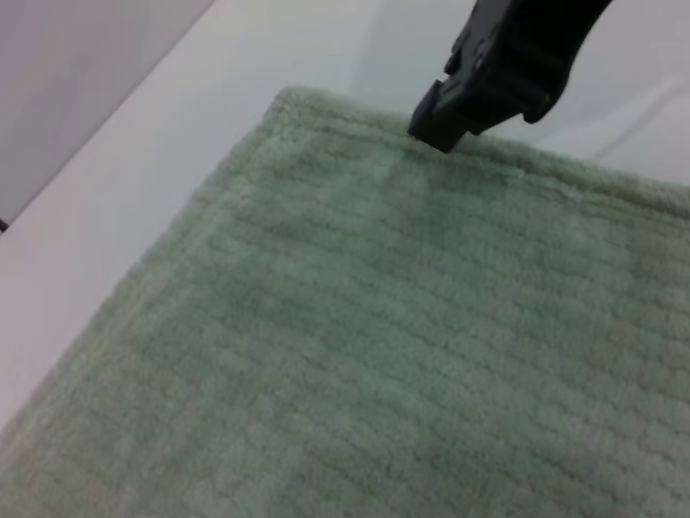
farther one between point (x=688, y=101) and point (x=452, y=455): point (x=688, y=101)
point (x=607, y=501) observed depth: 21 centimeters
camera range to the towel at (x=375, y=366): 25 centimeters
